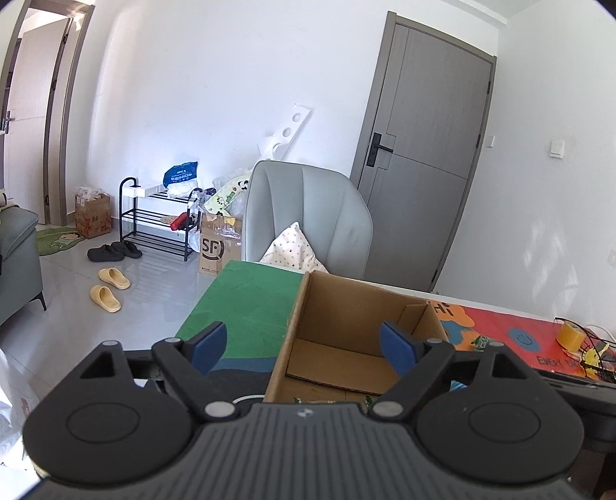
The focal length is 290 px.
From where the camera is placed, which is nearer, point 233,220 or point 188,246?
point 233,220

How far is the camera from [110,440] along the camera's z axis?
0.040m

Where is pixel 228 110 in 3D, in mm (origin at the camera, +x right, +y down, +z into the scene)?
(-507, -990, 1699)

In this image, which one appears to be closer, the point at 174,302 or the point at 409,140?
the point at 174,302

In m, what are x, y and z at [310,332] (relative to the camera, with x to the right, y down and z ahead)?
(0.008, 0.092, 0.345)

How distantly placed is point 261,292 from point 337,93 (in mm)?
1634

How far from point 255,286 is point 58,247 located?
6.915 ft

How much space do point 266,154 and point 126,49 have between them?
1.571 metres

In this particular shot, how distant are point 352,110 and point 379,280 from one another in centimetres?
122.5

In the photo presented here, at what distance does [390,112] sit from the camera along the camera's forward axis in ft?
5.349

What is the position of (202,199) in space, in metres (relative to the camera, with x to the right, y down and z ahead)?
(-0.618, -0.355, 1.652)

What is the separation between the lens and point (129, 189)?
168.3 centimetres

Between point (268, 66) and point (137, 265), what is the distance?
158.6 cm

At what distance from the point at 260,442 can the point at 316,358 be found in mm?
287

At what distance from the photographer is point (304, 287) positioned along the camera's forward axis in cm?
28.3

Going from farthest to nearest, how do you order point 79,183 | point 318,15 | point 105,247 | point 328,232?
point 79,183 → point 105,247 → point 318,15 → point 328,232

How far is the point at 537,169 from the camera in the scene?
1041 mm

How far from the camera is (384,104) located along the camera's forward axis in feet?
5.296

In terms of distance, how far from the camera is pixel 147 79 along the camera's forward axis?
1607 millimetres

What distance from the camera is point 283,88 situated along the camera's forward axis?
1625 mm

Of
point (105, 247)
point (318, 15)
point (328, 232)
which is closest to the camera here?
point (328, 232)

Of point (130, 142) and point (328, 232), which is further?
point (130, 142)

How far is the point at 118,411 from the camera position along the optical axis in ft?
0.164
